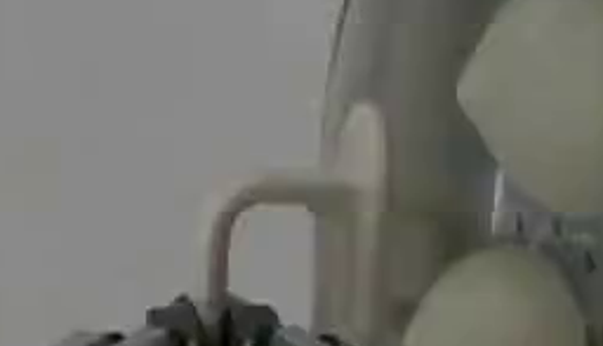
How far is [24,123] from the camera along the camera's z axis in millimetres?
501

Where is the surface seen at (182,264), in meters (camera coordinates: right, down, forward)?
(-0.082, 0.062, 0.528)

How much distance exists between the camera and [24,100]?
500mm

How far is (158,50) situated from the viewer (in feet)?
1.695

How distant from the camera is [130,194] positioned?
518 mm

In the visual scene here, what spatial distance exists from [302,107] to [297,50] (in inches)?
1.53

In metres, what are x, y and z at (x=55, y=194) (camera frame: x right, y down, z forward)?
(-0.166, 0.015, 0.508)

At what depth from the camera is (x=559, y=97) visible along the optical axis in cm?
24.9

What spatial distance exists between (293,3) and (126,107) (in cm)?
13.5

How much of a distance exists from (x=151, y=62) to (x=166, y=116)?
0.125 feet

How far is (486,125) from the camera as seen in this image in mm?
268

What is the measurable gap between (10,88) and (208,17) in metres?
0.143

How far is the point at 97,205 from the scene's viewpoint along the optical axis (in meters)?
0.514

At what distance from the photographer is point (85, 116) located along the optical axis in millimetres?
509

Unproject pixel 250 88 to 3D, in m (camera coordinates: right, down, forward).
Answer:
(-0.036, -0.058, 0.530)

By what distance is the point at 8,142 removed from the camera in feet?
1.638
